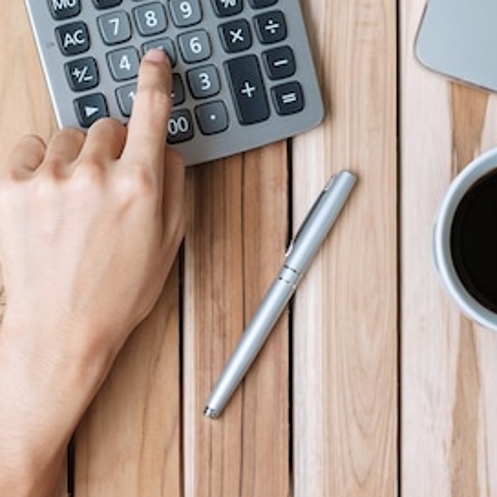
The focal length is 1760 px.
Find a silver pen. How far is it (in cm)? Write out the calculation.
Pixel: (282, 287)
Endpoints: (207, 417), (348, 172)
Apparent size = sqrt((348 - 207)^2 + (417 - 172)^2) = 283 px
Real size: about 13.2 cm
Distance from the camera = focal length * real size / apparent size = 1760 * 13.2 / 283 = 82.1 cm
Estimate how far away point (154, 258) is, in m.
0.809
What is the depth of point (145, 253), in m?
0.804
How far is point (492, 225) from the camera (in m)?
0.822
